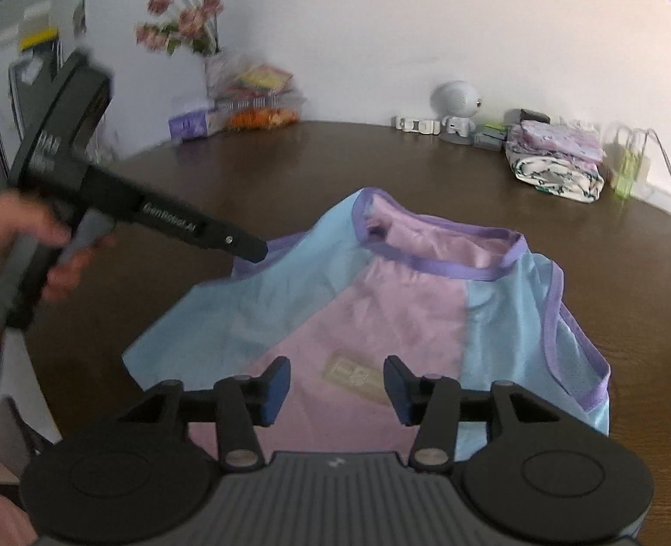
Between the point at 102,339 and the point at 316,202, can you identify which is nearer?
the point at 102,339

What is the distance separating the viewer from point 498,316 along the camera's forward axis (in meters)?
0.198

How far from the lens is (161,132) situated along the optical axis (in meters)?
1.305

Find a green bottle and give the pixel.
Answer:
[628, 168]

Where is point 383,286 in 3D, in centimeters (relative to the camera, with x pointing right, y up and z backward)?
(3.5, -0.9, -23.6)

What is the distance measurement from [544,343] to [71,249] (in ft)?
1.050

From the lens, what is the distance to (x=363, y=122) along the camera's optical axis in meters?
0.773

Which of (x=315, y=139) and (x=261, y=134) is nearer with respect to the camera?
(x=315, y=139)

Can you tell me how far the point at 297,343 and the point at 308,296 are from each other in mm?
45

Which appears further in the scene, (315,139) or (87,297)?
(315,139)

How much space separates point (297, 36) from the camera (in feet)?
2.335

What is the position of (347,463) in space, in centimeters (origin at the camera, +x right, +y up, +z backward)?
(0.2, -3.5, -5.3)

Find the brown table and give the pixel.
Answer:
(620,269)

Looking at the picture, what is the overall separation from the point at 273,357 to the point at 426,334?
0.097 m

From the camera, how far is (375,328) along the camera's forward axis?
20.8cm

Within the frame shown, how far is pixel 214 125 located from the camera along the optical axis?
786 millimetres

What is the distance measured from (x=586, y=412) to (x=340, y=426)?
0.137m

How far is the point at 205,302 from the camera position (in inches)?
8.89

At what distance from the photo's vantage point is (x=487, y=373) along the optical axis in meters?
0.166
